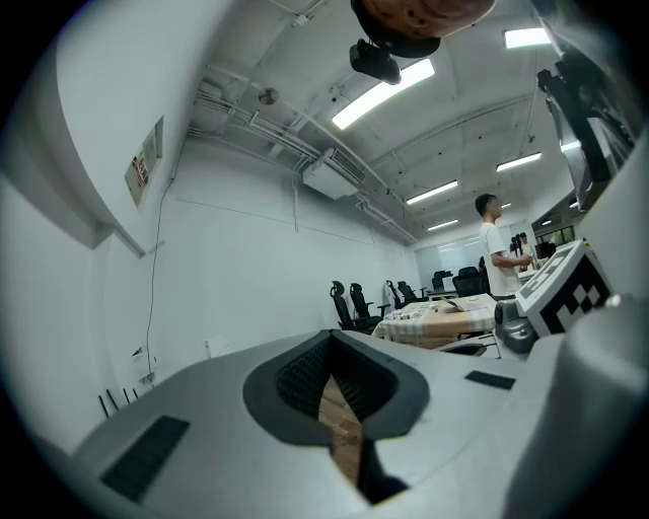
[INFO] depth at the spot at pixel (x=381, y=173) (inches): 123.4
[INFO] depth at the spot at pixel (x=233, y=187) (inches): 64.4
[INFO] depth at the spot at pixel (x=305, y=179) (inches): 88.2
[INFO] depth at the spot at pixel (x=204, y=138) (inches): 51.1
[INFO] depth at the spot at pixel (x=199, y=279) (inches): 48.0
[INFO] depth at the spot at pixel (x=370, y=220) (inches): 162.5
